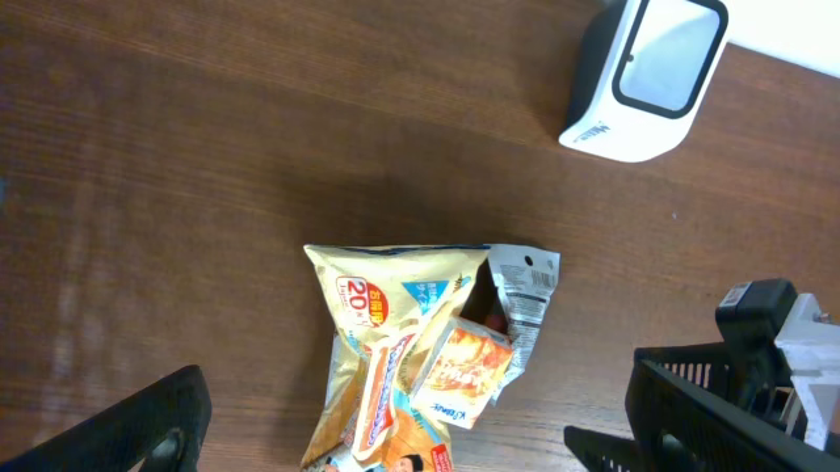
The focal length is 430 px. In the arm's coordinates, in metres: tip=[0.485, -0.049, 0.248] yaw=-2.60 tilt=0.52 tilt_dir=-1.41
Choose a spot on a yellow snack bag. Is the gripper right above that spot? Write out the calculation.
Yellow snack bag: at (395, 289)
Where the gripper would land: (360, 295)
Offset right in the picture: about 0.024 m
Offset up in the picture: about 0.003 m
Picture right, in the arm's axes = (cos(yaw), sin(yaw)) = (cos(-2.60), sin(-2.60)) = (-0.857, -0.516)
Picture up, in the arm's axes = (-sin(yaw), cos(yaw)) = (0.516, -0.857)
Move = offset right * picture right + offset up * picture up = 0.024 * (-0.857, -0.516) + 0.003 * (0.516, -0.857) = (-0.019, -0.015) m
Goal = tip + move = (0.485, -0.049) + (-0.019, -0.015) = (0.466, -0.064) m
Length of the move = sqrt((-0.019)^2 + (-0.015)^2) = 0.024 m
Lined up (within 0.02 m)? 0.024 >= 0.02, so no
